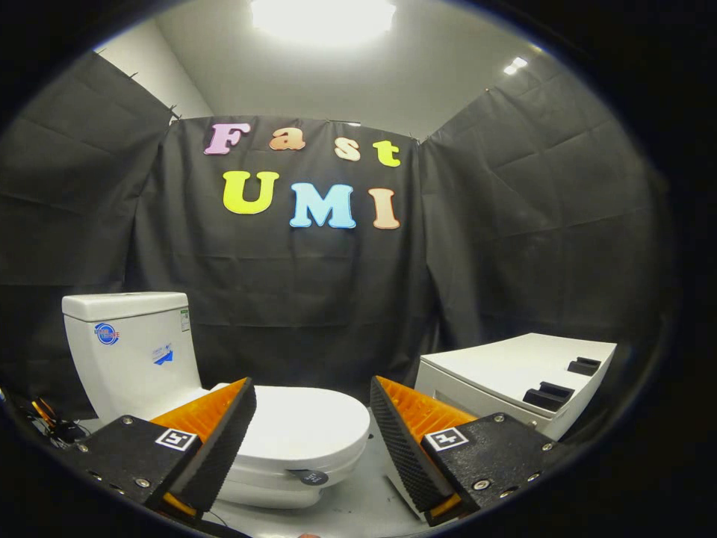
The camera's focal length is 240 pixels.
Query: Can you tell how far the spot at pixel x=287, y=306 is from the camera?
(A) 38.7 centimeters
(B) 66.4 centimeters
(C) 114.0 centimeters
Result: C
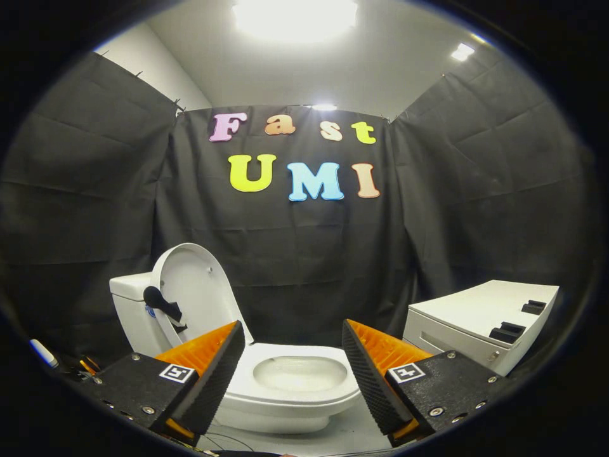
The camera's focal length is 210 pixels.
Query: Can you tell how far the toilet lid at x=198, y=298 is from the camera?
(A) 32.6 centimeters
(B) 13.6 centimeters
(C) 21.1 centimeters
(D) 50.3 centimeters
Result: D
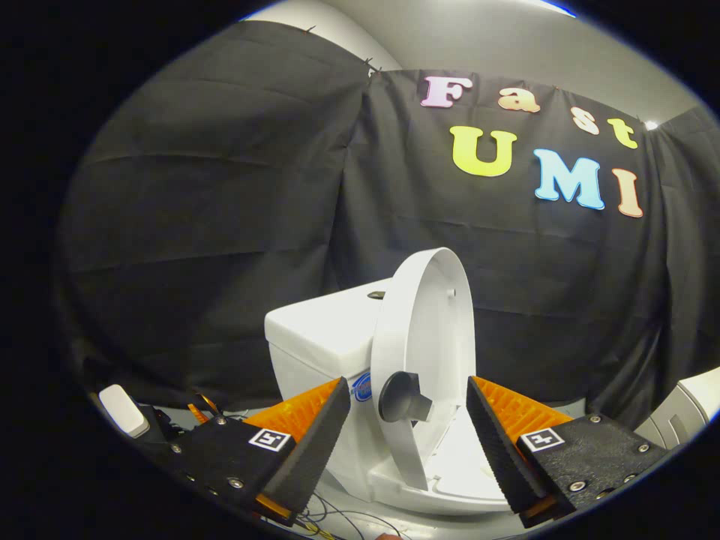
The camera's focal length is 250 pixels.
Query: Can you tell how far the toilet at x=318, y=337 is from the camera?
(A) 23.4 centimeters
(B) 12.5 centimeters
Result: A
